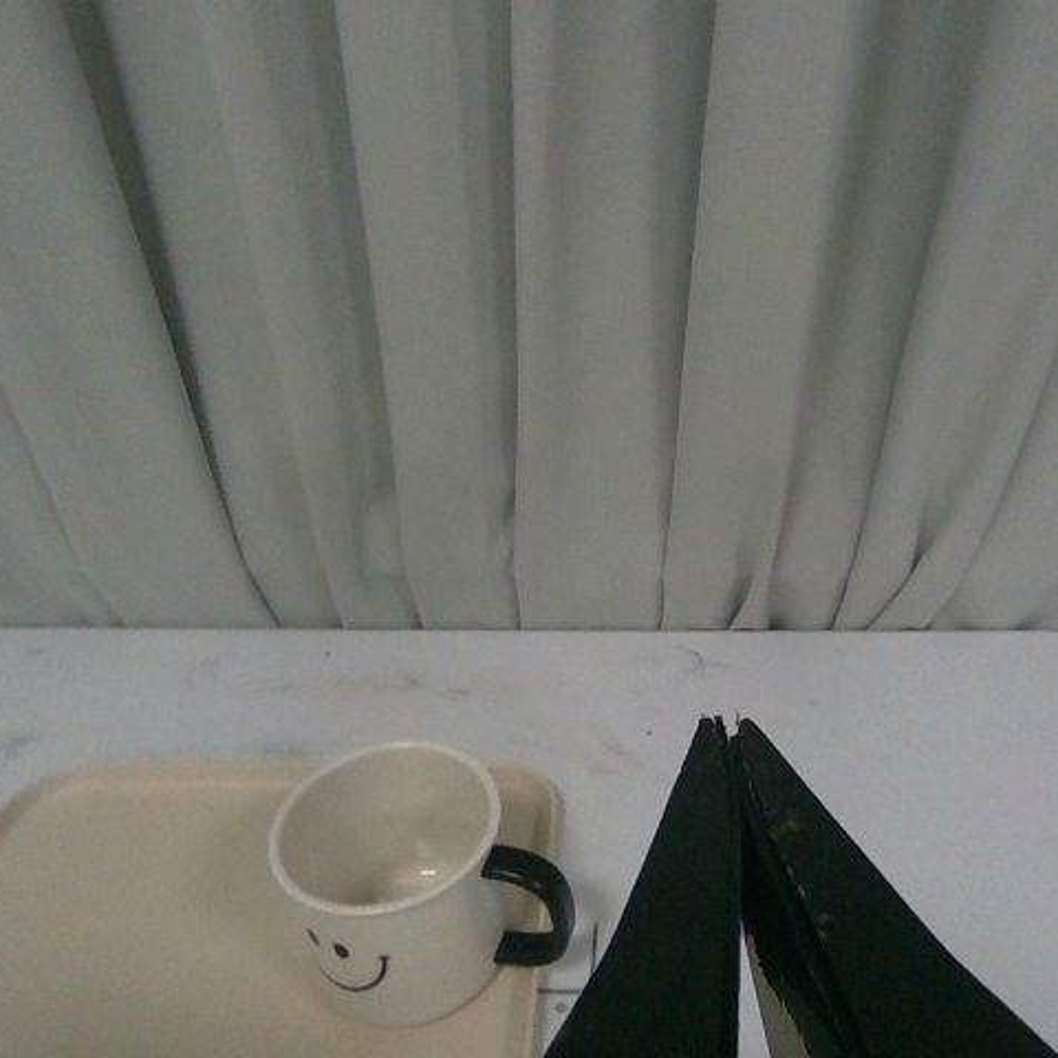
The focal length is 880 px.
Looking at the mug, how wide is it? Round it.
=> 0.09m
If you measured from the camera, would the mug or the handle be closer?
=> the handle
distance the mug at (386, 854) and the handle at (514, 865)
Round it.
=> 0.11m
